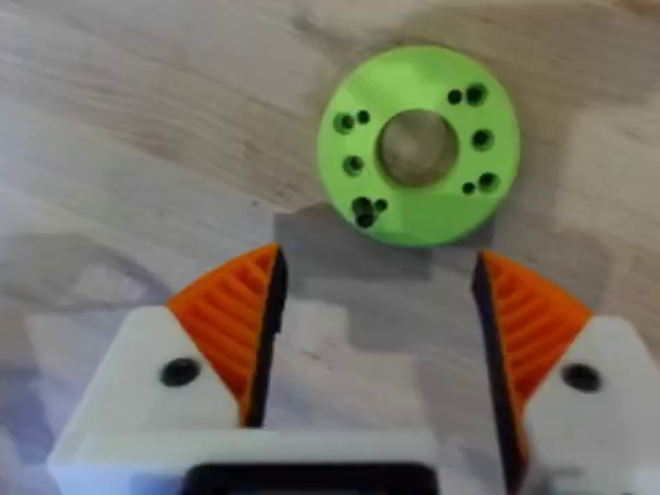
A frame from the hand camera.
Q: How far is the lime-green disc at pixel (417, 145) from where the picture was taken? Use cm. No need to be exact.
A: 23 cm
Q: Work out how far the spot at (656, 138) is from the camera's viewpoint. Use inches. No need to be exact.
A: 9 in
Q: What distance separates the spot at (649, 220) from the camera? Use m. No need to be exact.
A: 0.23 m
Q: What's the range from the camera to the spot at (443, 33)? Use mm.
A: 222 mm
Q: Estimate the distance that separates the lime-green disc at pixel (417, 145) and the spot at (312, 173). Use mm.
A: 53 mm
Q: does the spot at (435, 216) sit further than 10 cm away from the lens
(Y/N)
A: Y
